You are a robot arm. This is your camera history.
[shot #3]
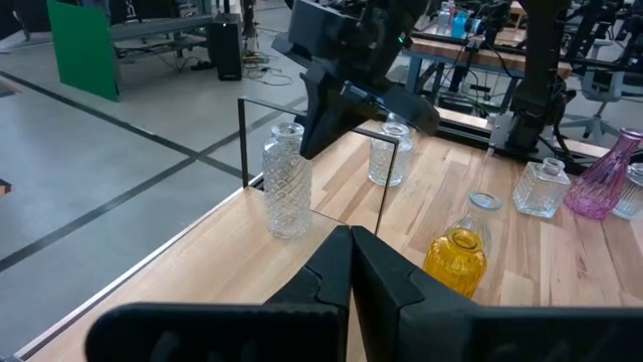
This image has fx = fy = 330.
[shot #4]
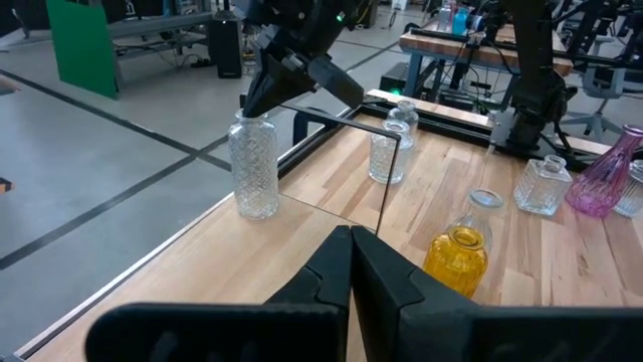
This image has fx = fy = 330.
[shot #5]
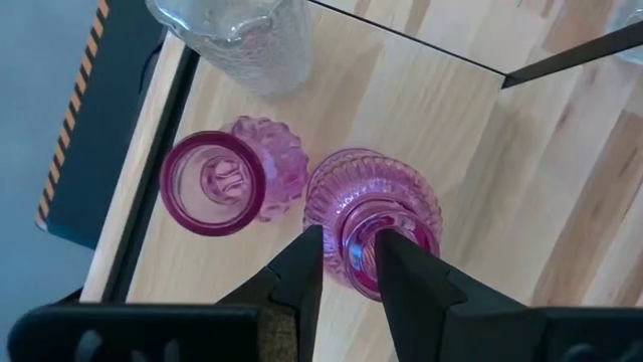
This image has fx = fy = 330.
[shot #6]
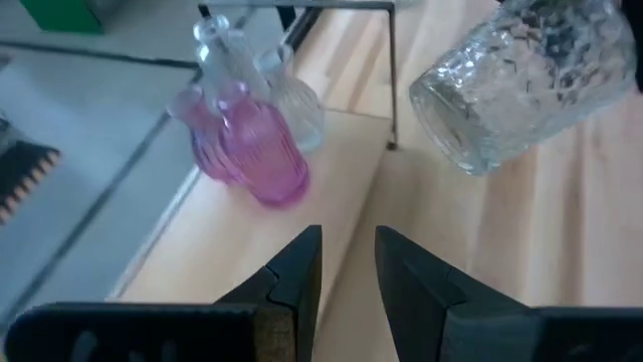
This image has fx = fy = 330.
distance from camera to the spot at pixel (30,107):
8 feet
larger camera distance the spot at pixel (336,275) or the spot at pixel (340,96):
the spot at pixel (340,96)
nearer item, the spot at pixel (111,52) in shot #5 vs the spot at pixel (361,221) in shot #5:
the spot at pixel (361,221) in shot #5
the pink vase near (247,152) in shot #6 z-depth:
1 foot
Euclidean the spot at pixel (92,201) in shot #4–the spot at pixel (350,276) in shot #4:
7 feet
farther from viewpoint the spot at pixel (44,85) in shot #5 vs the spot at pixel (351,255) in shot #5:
the spot at pixel (44,85) in shot #5
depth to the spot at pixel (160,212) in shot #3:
6 feet
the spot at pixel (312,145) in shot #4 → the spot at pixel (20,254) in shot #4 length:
5 feet
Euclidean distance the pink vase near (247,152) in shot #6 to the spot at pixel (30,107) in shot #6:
10 feet
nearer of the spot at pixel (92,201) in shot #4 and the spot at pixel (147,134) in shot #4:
the spot at pixel (92,201) in shot #4
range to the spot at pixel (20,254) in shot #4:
5 feet
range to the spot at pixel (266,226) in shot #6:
1 foot
